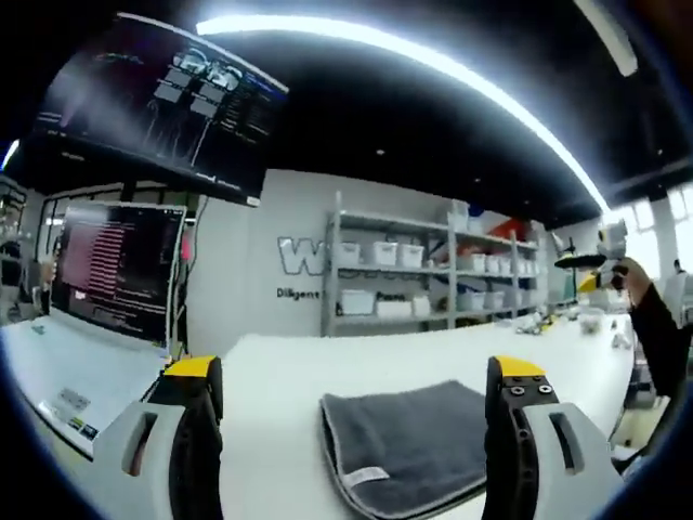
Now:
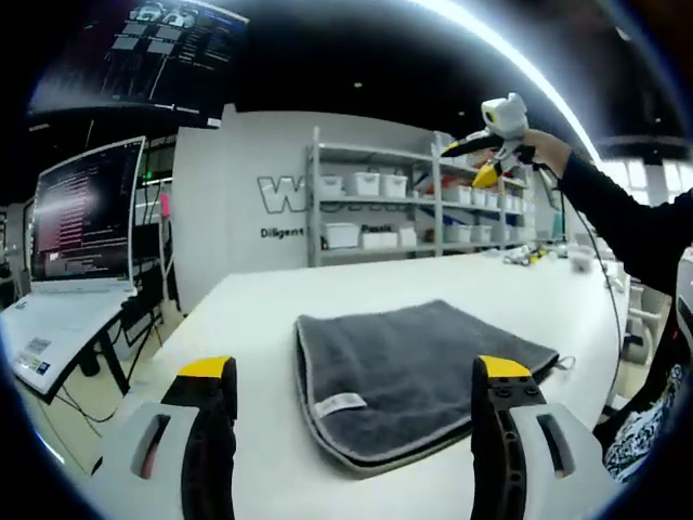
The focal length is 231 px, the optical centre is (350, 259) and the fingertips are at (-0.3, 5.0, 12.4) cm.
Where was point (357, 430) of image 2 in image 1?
[382, 496]
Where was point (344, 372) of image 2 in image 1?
[369, 449]
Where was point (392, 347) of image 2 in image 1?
[410, 426]
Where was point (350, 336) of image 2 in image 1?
[371, 415]
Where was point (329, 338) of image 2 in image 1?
[353, 417]
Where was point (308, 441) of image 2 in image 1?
[339, 504]
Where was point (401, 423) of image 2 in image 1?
[419, 490]
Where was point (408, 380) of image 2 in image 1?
[425, 456]
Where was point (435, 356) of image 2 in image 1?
[449, 434]
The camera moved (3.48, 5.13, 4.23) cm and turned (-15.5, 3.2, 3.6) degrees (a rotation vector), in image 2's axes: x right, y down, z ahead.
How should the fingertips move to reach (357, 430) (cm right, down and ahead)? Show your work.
Match in image 1: (382, 496)
Lens distortion: too large to triangulate
Depth: about 17.0 cm
Right of the camera: about 0.6 cm
Down from the camera: about 15.9 cm
Offset = (right, down, depth) - fingertips = (0.6, 15.9, 17.0) - (-0.3, 5.0, 12.4) = (0.9, 10.9, 4.6) cm
Between the fingers? no
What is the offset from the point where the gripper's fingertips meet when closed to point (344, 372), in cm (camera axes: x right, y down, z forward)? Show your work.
Match in image 1: (369, 449)
Lens distortion: too large to triangulate
Depth: about 27.2 cm
Right of the camera: about -0.7 cm
Down from the camera: about 14.6 cm
Offset = (right, down, depth) - fingertips = (-0.7, 14.6, 27.2) - (-0.3, 5.0, 12.4) = (-0.4, 9.6, 14.8) cm
Between the fingers? no
